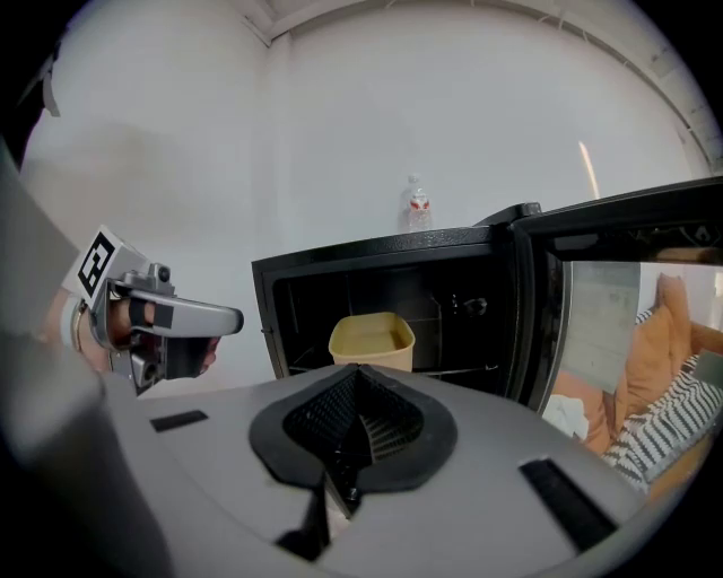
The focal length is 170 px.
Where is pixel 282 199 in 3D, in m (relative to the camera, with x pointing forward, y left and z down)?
(0.578, 0.303, -0.328)

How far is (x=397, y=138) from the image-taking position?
1.542 feet

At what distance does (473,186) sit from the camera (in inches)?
17.24

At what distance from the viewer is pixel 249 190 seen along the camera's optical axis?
22.48 inches

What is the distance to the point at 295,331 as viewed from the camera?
274 millimetres

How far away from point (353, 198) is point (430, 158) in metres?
0.29

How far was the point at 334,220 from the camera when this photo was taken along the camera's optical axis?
56.3 cm

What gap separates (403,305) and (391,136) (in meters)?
0.58

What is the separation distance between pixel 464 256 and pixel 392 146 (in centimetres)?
53.1

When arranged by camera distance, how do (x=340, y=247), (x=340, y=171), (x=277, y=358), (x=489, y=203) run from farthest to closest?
1. (x=340, y=171)
2. (x=489, y=203)
3. (x=277, y=358)
4. (x=340, y=247)

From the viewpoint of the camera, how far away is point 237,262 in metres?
0.53

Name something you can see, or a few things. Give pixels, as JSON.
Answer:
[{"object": "container", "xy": [371, 341]}]

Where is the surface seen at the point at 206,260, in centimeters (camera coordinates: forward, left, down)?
(43.8, 50.8, -8.1)

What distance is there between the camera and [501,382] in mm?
177

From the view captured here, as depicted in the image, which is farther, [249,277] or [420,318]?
[249,277]

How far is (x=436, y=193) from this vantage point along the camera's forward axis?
0.47 metres

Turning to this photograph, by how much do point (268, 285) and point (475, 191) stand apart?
2.008ft

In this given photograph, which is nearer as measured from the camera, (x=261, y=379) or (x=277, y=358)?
(x=277, y=358)
